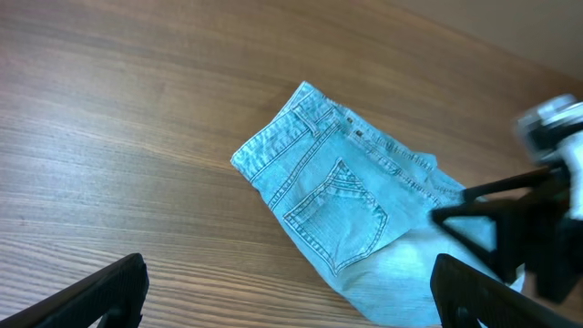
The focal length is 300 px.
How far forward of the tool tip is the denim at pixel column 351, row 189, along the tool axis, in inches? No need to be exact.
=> 11 inches along the approach axis.
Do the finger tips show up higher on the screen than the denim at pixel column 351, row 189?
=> No.
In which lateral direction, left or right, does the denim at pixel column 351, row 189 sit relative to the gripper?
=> It's right for the denim at pixel column 351, row 189.
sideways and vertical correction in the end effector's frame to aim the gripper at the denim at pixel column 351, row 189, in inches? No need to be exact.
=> Go 3 inches right and 5 inches down.
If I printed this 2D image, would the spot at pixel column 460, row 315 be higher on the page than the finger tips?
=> No.
